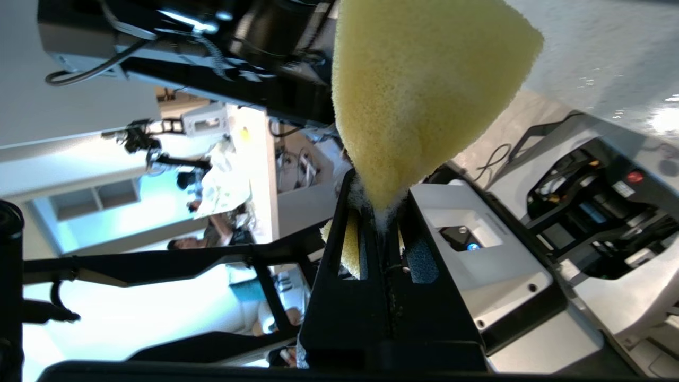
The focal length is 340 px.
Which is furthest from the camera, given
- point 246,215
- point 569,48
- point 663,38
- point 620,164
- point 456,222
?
point 246,215

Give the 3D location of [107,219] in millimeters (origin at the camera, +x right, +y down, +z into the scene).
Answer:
(-2544, 297, 3683)

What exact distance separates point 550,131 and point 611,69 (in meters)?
0.763

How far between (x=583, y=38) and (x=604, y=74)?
0.041 m

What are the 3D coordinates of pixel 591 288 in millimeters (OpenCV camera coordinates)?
(747, 288, 1010)

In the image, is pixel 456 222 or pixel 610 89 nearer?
pixel 610 89

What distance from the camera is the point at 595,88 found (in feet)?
1.111

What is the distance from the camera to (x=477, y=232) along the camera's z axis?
49.6 cm

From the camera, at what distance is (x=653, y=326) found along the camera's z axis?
0.934 m

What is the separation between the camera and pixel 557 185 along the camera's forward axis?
1.026 meters

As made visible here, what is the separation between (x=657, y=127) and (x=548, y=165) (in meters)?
0.790

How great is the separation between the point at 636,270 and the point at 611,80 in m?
0.845

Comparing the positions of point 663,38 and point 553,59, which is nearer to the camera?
point 663,38

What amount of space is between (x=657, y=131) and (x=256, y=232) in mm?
1762

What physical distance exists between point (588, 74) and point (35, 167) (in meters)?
3.798

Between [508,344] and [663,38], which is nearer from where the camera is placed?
[663,38]

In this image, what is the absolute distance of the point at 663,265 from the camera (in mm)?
850

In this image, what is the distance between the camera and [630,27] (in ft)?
0.994

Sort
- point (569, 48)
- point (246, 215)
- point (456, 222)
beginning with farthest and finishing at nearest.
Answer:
point (246, 215), point (456, 222), point (569, 48)

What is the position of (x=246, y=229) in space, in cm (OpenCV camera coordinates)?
(-56.0, 22.1, 201.8)

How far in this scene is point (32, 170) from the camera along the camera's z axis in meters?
2.854

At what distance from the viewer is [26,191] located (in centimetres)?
289.5

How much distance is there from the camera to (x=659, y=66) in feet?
0.963
